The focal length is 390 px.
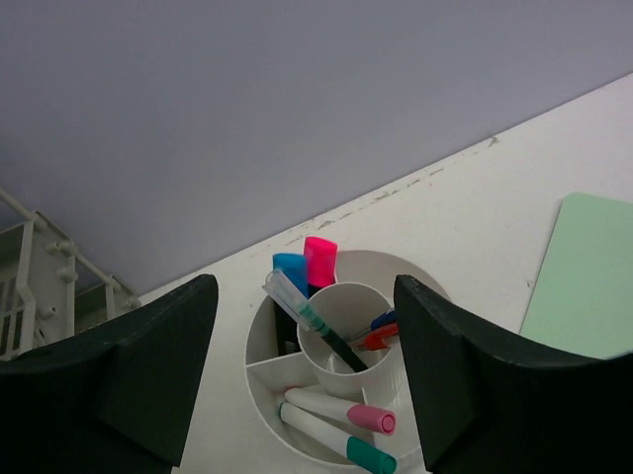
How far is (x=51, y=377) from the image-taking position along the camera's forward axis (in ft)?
0.199

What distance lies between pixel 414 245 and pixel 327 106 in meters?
0.163

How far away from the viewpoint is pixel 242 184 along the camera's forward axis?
1.242 feet

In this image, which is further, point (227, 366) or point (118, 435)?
point (227, 366)

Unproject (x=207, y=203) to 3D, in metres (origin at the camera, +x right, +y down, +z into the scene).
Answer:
(-0.110, -0.037, 0.378)

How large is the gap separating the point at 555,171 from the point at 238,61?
0.349 meters

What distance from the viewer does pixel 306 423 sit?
9.63 inches

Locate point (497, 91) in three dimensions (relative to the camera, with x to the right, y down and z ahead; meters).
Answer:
(0.196, -0.167, 0.424)

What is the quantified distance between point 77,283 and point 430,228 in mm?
358

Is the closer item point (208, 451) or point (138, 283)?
point (208, 451)

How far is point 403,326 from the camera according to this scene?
0.139 meters

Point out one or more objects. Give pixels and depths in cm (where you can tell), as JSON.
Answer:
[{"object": "pink-capped marker", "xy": [341, 411], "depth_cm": 24.2}, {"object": "round white pen holder", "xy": [382, 259], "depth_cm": 29.2}, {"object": "blue highlighter", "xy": [290, 269]}, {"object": "green-capped marker", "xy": [335, 444], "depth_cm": 22.5}, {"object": "pink highlighter", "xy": [319, 259], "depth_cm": 27.3}, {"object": "clear pen", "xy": [311, 319]}]

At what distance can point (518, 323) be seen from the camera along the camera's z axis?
33.0 cm

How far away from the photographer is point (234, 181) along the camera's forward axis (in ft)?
1.224

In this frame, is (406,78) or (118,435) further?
(406,78)

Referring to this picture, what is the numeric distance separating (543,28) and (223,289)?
1.398ft

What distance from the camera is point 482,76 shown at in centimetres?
40.1

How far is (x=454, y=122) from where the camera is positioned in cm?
43.2
